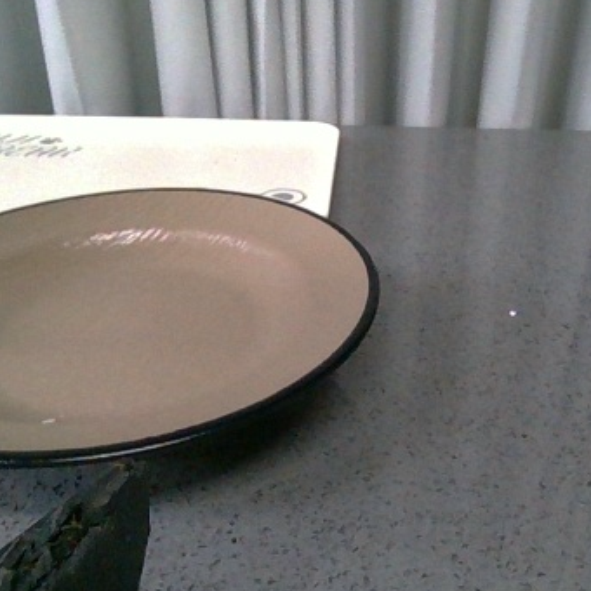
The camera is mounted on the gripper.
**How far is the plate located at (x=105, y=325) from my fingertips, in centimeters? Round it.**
About 26cm from the plate located at (x=105, y=325).

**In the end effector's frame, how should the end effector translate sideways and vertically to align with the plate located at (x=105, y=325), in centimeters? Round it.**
Move the gripper 13cm left and 9cm down.

